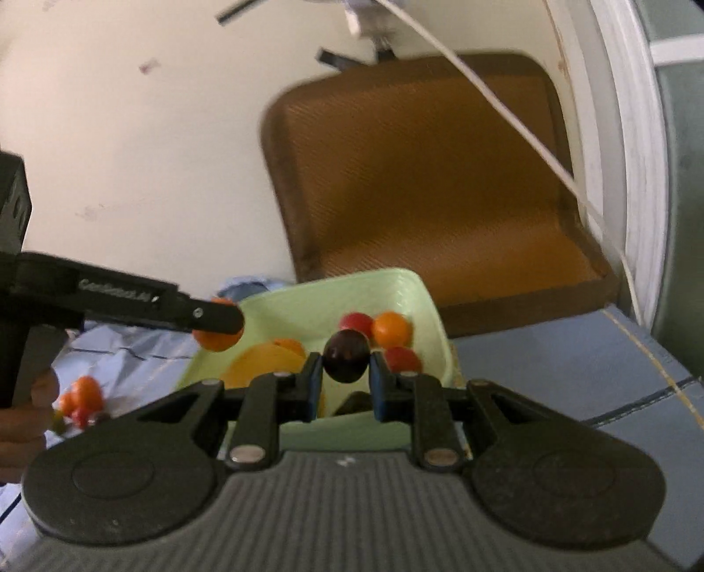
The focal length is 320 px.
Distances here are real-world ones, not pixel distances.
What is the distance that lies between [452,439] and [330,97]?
35.2 cm

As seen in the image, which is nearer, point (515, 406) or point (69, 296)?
point (515, 406)

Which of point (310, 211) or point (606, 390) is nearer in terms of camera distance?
point (606, 390)

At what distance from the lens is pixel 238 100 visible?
1.155 feet

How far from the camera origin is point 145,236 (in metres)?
0.436

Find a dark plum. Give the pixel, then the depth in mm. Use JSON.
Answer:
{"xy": [346, 357], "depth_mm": 136}

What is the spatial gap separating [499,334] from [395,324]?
9.2 centimetres

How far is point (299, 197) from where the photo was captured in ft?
1.221

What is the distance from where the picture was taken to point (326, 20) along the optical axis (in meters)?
0.305

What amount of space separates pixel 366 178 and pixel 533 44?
0.300 m

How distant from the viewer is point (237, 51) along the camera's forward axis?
0.326 meters

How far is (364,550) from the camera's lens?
0.034 metres

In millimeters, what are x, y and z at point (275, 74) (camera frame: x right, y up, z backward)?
(-82, 254, -337)

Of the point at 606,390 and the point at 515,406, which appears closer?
the point at 515,406

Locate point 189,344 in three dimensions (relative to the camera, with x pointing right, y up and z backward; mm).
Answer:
(-195, -79, -380)

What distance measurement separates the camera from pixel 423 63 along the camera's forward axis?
0.985 ft

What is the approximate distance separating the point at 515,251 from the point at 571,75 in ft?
0.861

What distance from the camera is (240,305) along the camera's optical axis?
29.9 centimetres
